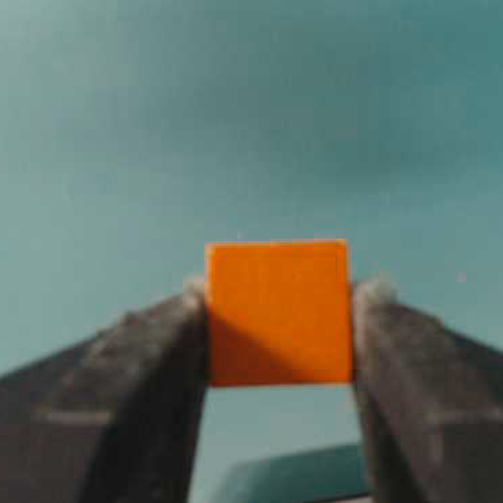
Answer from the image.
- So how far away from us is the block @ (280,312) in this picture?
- 0.146 m.
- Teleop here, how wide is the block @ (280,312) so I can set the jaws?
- 0.023 m.
